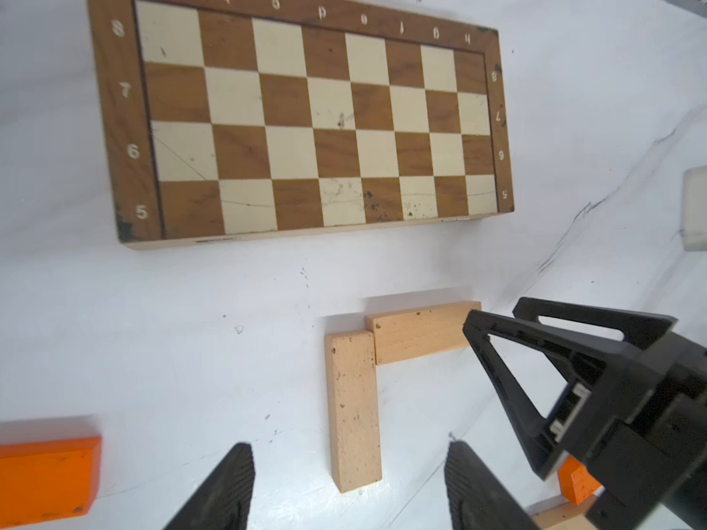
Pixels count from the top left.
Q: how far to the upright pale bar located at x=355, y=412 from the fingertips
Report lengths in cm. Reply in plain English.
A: It measures 10.5cm.
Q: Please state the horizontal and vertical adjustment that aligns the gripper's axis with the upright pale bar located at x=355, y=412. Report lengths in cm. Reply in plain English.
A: Shift 0.3cm to the right and 6.9cm down.
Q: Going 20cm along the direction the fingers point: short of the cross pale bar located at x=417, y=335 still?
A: nope
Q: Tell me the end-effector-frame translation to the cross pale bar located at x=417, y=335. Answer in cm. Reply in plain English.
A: Move the gripper 4.4cm to the right, 4.1cm down and 11.5cm forward.
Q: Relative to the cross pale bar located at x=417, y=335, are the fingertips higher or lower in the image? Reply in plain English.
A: In the image, the fingertips appear lower than the cross pale bar located at x=417, y=335.
